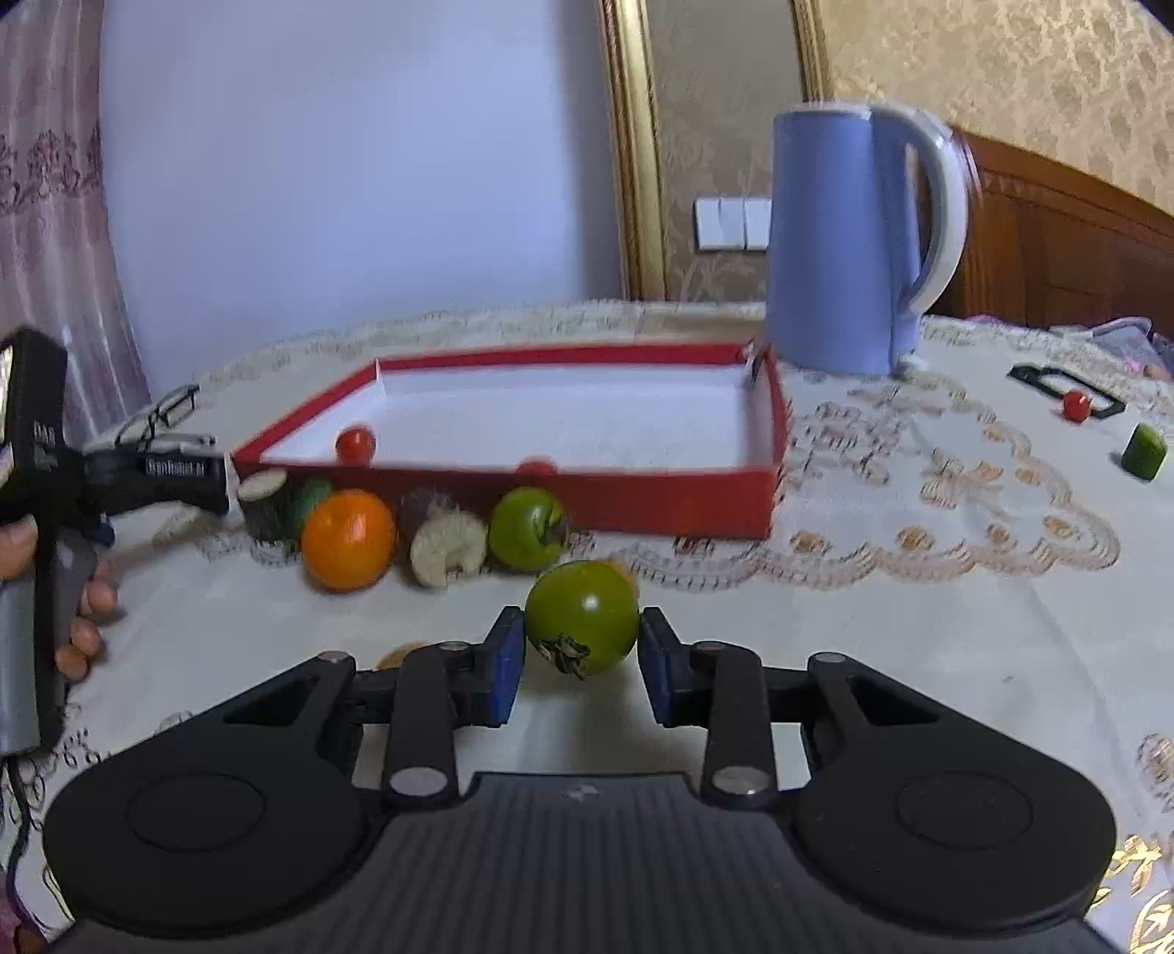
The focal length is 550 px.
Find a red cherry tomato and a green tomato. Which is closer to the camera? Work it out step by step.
Red cherry tomato: pixel (356, 442), depth ≈ 32.3 cm
Green tomato: pixel (580, 607), depth ≈ 13.2 cm
Comparison: 13.2 < 32.3
Closer to the camera: green tomato
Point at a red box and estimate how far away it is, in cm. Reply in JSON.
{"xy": [658, 439], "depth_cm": 32.4}
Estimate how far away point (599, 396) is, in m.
0.390
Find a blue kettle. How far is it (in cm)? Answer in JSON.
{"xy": [850, 282], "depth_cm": 37.5}
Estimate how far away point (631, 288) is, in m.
0.910
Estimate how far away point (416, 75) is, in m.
0.800
